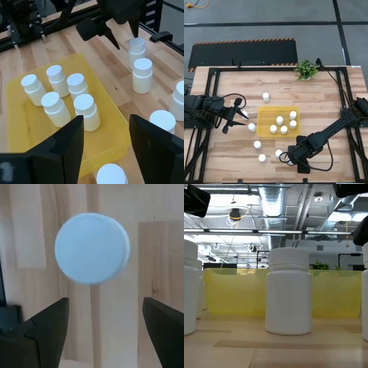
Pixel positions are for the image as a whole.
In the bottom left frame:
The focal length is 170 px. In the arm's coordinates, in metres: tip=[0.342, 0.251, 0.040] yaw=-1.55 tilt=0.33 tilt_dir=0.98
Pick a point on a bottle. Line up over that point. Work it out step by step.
Bottle: at (92, 247)
Going straight down, the gripper lands at: (116, 286)
Offset right in the image ≈ -0.004 m
Offset up in the image ≈ 0.035 m
Image right, in the arm's axes = (cos(yaw), sin(yaw)) = (cos(-1.55), sin(-1.55)) = (0.021, -1.000)
Image up, in the arm's axes = (-sin(yaw), cos(yaw)) = (1.000, 0.021)
Move = offset right × image right + offset up × image up = -0.004 × (0.021, -1.000) + 0.035 × (1.000, 0.021) = (0.035, 0.005) m
Target = tip + move = (0.342, 0.251) + (0.035, 0.005) = (0.377, 0.256) m
Distance to move = √(0.035² + 0.005²) = 0.035 m
Lined up already (within 0.02 m)? 0.035 ≥ 0.02, so no
